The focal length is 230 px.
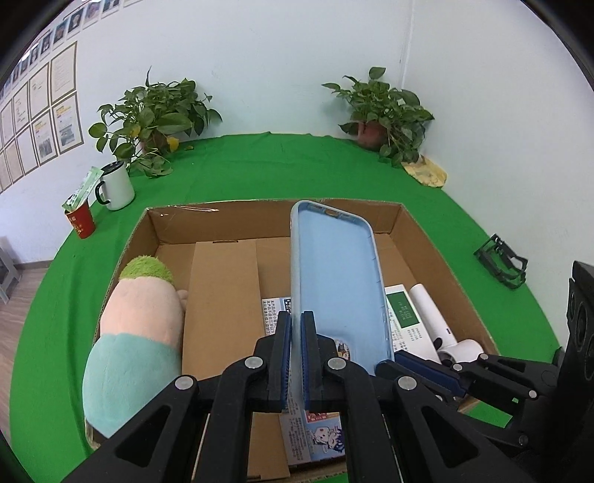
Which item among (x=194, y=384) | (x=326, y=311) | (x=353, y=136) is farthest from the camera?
(x=353, y=136)

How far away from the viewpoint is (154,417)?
4.6 cm

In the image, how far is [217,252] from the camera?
10.44 inches

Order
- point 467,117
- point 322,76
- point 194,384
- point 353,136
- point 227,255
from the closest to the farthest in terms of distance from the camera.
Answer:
1. point 194,384
2. point 227,255
3. point 467,117
4. point 322,76
5. point 353,136

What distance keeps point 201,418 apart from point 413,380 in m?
0.076

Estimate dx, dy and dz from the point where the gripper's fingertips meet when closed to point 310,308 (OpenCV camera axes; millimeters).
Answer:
(10, 0, 19)

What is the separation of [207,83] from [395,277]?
3.133 ft

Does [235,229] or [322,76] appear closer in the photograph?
[235,229]

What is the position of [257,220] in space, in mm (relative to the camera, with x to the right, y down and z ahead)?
(-61, -56, 358)

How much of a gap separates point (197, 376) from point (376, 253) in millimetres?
185

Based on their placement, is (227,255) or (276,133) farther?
(276,133)

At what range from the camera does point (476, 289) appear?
0.356 meters

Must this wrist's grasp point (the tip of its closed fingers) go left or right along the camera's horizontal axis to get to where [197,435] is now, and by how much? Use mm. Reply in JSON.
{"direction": "left", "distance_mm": 32}

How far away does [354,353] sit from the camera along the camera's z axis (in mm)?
142

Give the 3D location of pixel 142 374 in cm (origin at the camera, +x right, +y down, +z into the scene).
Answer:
(-11.2, 8.6, 12.3)

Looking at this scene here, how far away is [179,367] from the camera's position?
0.158 meters

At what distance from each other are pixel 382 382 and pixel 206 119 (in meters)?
0.997

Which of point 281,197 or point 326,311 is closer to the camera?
point 326,311

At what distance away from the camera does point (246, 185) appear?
54.9 centimetres

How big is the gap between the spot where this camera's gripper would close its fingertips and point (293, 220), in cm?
7.4

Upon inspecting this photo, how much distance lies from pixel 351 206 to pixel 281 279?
16.8cm

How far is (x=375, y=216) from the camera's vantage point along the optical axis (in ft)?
1.288

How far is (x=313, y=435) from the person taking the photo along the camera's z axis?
0.520 ft

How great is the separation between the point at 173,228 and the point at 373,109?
79.1 cm

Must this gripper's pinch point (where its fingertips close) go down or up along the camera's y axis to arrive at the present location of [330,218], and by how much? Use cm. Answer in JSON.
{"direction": "up", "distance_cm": 6.7}

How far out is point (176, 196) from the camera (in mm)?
503

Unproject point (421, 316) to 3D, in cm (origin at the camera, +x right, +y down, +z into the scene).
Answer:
(17.5, 8.4, 27.6)
